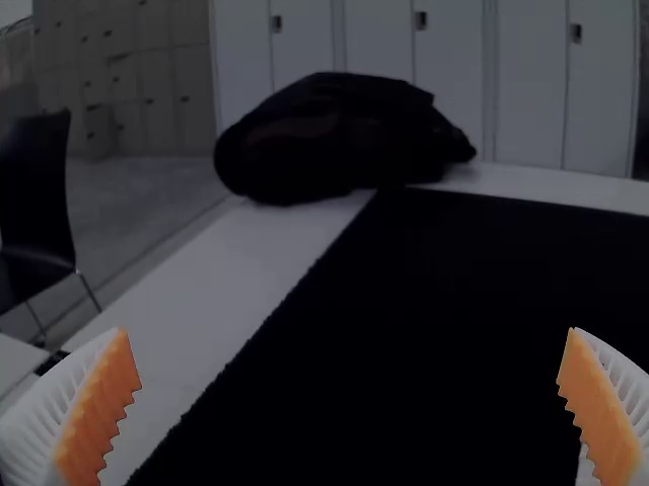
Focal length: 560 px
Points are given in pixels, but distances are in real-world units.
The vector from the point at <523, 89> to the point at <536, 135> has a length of 0.32 meters.
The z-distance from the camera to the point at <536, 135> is 3.46 meters.
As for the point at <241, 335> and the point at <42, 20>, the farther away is the point at <42, 20>.
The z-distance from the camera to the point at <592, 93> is 3.20 meters.
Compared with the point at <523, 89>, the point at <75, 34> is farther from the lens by 0.63 meters.
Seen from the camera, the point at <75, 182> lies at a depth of 3.84 meters.
